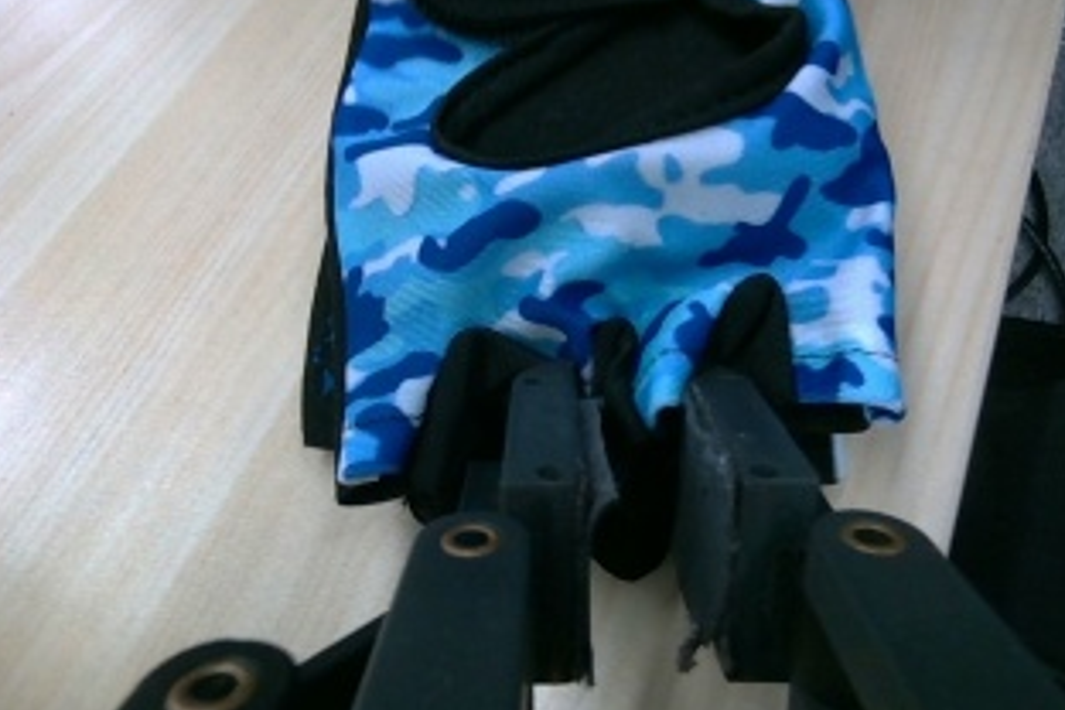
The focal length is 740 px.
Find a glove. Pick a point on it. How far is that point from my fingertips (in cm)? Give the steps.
Where the fingertips would meet: at (630, 418), depth ~ 11.4 cm
Glove: at (609, 189), depth ~ 11.5 cm
Forward = object depth - fingertip depth = 11.5 - 11.4 = 0.1 cm
Right of the fingertips ~ -0.3 cm
Down from the fingertips ~ -3.5 cm
Distance = sqrt(forward**2 + right**2 + down**2) = sqrt(0.1**2 + (-0.3)**2 + (-3.5)**2) = 3.5 cm
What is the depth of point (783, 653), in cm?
7.4
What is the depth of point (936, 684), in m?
0.050
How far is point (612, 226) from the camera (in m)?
0.116
